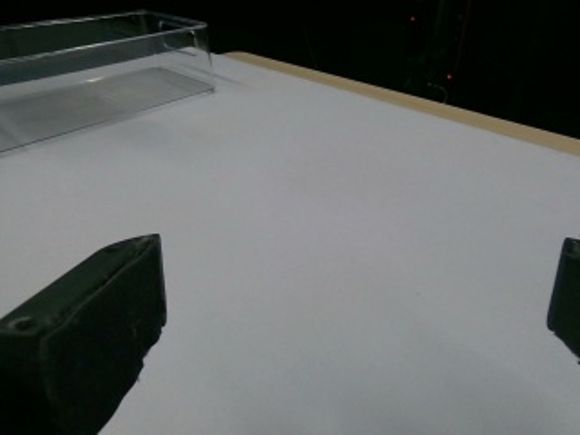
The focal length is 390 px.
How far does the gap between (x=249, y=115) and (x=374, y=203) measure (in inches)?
8.31

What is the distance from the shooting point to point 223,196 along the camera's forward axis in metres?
0.307

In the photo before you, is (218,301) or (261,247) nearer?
(218,301)

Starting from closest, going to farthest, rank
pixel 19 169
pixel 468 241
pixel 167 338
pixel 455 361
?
pixel 455 361, pixel 167 338, pixel 468 241, pixel 19 169

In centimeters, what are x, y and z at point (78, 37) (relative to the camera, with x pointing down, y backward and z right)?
(-22.0, -49.4, -25.6)

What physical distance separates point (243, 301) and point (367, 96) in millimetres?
375

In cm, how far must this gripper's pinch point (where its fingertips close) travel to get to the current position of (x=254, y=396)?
9.9

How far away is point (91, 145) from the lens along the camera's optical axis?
0.389m

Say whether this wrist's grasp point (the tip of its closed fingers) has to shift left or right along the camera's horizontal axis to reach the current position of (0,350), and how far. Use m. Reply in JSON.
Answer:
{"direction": "left", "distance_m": 0.056}

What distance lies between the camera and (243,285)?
22.9cm

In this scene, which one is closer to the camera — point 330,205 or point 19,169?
point 330,205

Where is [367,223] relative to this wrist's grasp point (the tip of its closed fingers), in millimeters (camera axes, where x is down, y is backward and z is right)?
(-4, -158, 37)

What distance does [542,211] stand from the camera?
271 mm

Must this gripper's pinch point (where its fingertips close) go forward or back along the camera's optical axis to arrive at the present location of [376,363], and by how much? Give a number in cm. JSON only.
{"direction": "forward", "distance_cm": 7.1}

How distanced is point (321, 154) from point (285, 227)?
0.111 m

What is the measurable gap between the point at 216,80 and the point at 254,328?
0.423m

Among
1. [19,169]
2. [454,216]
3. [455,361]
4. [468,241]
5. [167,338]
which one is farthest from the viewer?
[19,169]

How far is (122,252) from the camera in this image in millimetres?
81

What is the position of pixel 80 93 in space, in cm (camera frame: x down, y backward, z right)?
(-12.5, -41.0, -21.0)

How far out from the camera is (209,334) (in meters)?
0.203

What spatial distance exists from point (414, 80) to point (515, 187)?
1372 mm

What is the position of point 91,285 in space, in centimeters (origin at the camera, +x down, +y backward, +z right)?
(1.2, -6.9, -3.4)

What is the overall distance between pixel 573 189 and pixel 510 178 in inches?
1.83

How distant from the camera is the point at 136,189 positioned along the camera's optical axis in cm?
32.1

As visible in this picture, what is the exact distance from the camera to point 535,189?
294mm

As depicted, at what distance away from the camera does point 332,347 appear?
0.629ft

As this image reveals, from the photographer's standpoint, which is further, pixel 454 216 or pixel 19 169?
pixel 19 169
